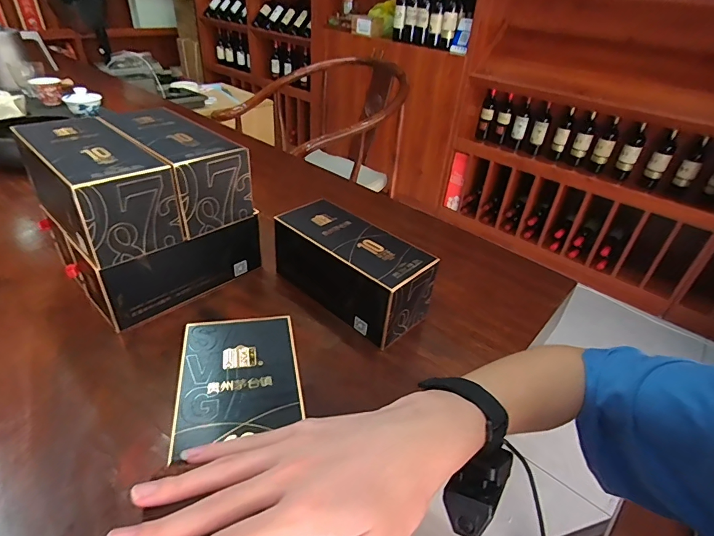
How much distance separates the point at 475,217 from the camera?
105.28 inches

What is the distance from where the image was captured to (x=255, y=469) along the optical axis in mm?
238

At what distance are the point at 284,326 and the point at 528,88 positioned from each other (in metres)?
2.56

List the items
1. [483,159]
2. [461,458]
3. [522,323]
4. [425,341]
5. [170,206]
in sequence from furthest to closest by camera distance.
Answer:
[483,159], [522,323], [425,341], [170,206], [461,458]

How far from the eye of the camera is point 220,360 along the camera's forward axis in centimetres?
33.8

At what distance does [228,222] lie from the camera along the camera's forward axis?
514 millimetres

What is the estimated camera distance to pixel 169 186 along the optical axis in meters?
0.43

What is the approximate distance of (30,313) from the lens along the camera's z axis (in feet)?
1.64

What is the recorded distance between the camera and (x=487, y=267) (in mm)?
660

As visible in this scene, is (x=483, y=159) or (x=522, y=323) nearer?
(x=522, y=323)

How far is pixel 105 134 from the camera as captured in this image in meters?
0.48

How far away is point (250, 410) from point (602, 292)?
259.4 cm

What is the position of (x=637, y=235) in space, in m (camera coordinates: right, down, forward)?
(1.595, -0.184, 2.313)

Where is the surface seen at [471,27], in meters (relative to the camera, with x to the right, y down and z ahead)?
(0.671, -1.406, 2.378)

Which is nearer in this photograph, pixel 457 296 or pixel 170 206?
pixel 170 206

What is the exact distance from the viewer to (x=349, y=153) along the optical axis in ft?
6.19

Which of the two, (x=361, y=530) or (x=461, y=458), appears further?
(x=461, y=458)

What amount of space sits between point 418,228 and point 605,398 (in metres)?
0.42

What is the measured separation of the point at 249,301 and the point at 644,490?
0.47 metres

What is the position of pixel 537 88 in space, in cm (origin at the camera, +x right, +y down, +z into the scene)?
(104.7, -104.3, 236.4)

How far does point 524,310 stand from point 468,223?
84.25 inches

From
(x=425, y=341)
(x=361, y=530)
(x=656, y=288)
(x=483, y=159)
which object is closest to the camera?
(x=361, y=530)

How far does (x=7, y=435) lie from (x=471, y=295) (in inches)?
21.57
